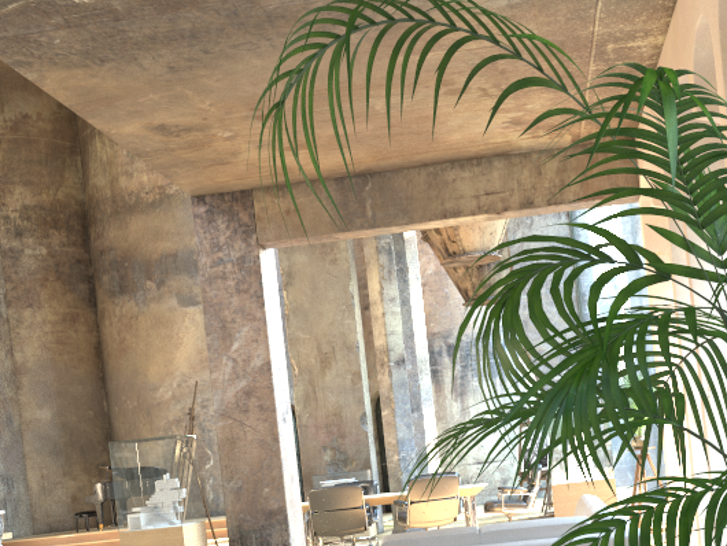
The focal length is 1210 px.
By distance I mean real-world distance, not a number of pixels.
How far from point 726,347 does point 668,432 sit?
9.71 ft

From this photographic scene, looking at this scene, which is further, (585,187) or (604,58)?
(585,187)

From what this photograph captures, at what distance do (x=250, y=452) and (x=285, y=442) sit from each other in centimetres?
41

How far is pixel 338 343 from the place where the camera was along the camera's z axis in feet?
61.4

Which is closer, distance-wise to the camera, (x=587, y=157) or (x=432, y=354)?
(x=587, y=157)

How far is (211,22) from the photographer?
7.71 m

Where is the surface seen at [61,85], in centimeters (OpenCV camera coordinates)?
(-203, -122, 856)

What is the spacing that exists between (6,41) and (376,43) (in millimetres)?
6085

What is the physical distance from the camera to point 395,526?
1746 cm

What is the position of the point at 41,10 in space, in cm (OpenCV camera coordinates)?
(-181, -145, 728)

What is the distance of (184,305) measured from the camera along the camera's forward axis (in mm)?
25874

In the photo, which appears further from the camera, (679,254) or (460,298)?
(460,298)

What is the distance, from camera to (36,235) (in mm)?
27259

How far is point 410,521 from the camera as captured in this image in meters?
13.4

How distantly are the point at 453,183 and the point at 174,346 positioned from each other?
15081 millimetres

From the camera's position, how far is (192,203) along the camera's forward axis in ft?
39.5

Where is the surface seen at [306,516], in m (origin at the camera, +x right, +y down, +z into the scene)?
(-0.69, 2.90, 14.26)

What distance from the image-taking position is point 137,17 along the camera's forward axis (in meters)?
7.52

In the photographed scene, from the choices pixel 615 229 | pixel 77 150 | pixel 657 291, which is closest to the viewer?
pixel 657 291

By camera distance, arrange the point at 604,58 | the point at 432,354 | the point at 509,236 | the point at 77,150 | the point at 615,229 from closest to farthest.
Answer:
the point at 604,58
the point at 509,236
the point at 432,354
the point at 77,150
the point at 615,229

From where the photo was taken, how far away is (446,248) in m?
16.2

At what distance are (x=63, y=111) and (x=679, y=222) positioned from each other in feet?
69.9

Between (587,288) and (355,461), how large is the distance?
28.2ft
